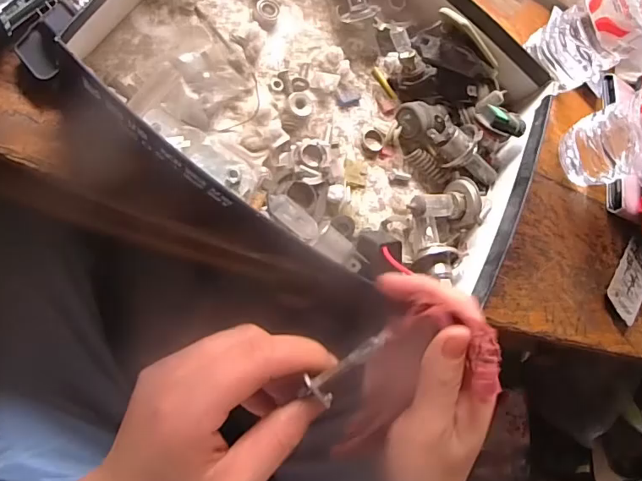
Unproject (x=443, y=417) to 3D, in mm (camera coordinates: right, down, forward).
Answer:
(57, 86, 235)

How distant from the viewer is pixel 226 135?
33.9 cm

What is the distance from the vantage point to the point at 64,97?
30.4 cm

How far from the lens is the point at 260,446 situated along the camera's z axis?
219 millimetres

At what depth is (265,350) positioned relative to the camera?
0.715 ft

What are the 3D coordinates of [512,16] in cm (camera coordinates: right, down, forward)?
(20.4, -23.4, 49.1)

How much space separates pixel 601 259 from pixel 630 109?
15.4 centimetres

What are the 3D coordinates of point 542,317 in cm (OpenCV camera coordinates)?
(19.2, 7.3, 42.8)

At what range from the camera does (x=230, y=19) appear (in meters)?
0.355

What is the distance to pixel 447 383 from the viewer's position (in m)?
0.233

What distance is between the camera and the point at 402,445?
0.239 m

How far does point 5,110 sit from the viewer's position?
286 millimetres

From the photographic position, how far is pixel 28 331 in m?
0.469
